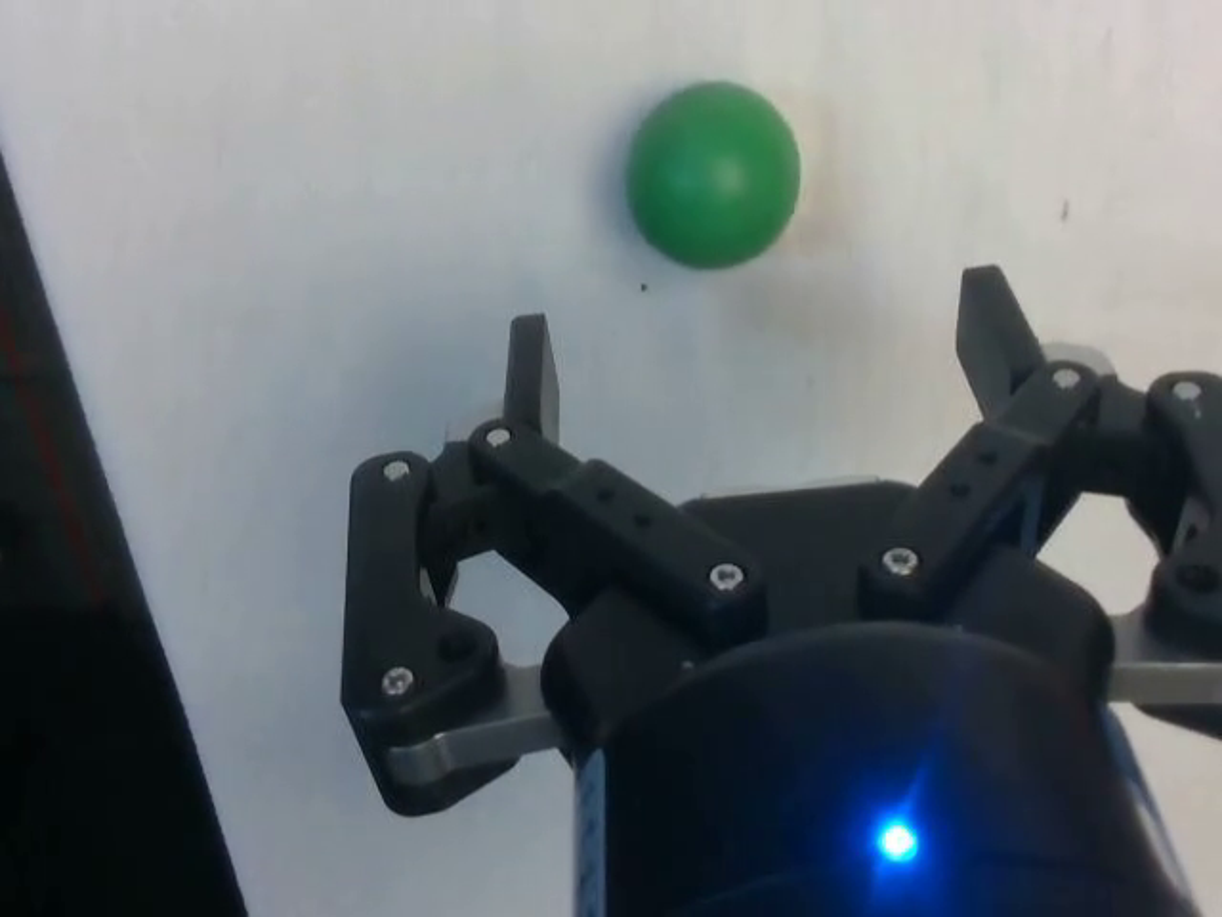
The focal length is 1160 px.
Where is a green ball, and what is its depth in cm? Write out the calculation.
Position in the image: (715, 163)
Edge pixels: (713, 83), (713, 266)
Span in the image = 266 - 83 = 183 px
Physical span ~ 4.3 cm
Depth = focal length * physical span / span in the image = 1160 * 4.3 / 183 = 27.3 cm
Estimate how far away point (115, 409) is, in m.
0.369
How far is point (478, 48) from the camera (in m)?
0.300
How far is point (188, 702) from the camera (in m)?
0.435
